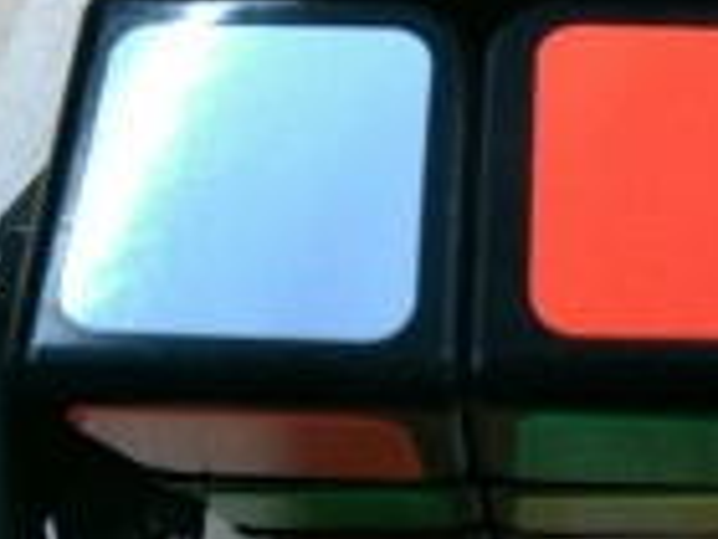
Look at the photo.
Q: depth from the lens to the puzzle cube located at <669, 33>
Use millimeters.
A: 52 mm
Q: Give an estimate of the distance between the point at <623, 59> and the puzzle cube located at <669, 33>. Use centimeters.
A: 0.3 cm
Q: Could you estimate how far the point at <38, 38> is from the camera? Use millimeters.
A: 120 mm
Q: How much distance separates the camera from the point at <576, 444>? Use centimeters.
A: 5.4 cm
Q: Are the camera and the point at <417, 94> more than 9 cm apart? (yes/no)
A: no
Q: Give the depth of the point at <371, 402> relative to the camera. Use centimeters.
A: 5.0 cm
